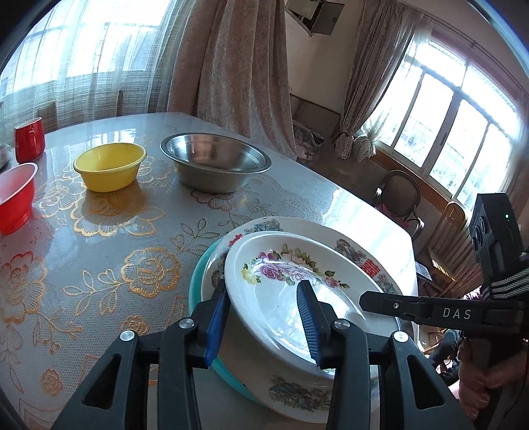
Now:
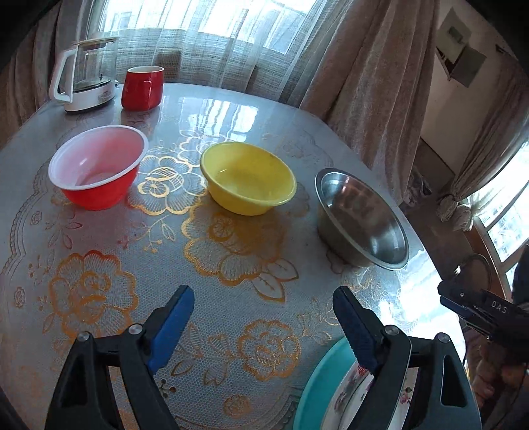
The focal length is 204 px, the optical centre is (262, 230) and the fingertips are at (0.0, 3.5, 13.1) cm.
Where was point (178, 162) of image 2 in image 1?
[63, 180]
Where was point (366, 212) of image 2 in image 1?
[220, 153]
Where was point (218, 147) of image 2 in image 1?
[86, 153]
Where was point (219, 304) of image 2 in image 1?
[102, 251]
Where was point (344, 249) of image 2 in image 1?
[204, 182]
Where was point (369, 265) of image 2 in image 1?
[236, 187]
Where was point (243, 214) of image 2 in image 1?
[113, 190]
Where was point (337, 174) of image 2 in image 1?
[182, 137]
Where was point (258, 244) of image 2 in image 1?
[127, 205]
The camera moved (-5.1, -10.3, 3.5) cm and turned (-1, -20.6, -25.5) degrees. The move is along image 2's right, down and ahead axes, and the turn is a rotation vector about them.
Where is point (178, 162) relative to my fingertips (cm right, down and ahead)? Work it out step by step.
Match in image 1: (63, 180)
Lens distortion: too large to triangulate
Depth ≈ 25.1 cm
Right of the camera ≈ -11.6 cm
Down from the camera ≈ -9.4 cm
Offset = (right, down, depth) − fingertips = (-11.6, -9.4, 25.1) − (0.0, 3.5, 13.1) = (-11.6, -12.9, 12.0) cm
Between the fingers? no
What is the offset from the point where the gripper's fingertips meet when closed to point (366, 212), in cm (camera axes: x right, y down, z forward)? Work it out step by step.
Match in image 1: (220, 153)
Lens distortion: too large to triangulate
Depth ≈ 29.3 cm
Right of the camera ≈ 16.6 cm
Down from the camera ≈ -2.9 cm
Offset = (right, down, depth) − fingertips = (16.6, -2.9, 29.3) − (0.0, 3.5, 13.1) = (16.6, -6.4, 16.2) cm
Between the fingers? no
